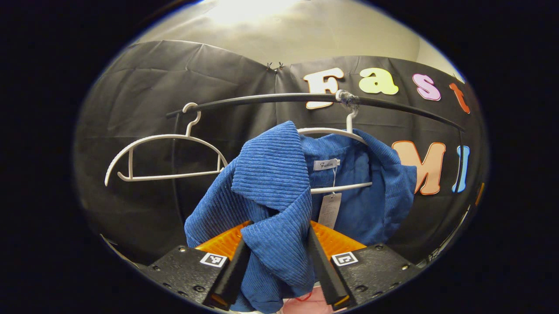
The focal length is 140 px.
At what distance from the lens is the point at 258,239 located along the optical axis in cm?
9.2

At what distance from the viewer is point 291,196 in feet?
0.35

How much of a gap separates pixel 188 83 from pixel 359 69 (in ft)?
3.15

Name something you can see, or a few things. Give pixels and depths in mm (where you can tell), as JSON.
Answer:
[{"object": "paper tag", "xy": [329, 209], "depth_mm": 204}, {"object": "white hanger", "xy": [336, 131]}, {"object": "dark rail", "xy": [305, 98], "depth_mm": 209}, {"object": "blue jacket", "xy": [279, 205], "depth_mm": 102}]

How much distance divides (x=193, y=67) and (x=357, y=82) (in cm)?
90.9

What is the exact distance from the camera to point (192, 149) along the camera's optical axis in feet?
1.70

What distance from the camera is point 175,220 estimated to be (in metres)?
0.43

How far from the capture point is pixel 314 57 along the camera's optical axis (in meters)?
0.81

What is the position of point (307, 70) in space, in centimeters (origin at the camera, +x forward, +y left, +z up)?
(79.6, -20.0, 72.2)

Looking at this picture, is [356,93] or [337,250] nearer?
[337,250]

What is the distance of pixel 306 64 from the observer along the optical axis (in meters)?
0.81

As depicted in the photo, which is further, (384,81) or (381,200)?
(384,81)

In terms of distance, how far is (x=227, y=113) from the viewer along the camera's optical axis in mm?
657

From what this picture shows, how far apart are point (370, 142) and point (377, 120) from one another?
506 millimetres

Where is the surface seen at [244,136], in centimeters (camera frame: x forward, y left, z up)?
(73.7, 19.4, 13.9)

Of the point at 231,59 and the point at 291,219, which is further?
the point at 231,59

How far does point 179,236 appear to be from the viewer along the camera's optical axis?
423 mm

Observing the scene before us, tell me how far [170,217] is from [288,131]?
25.74 inches
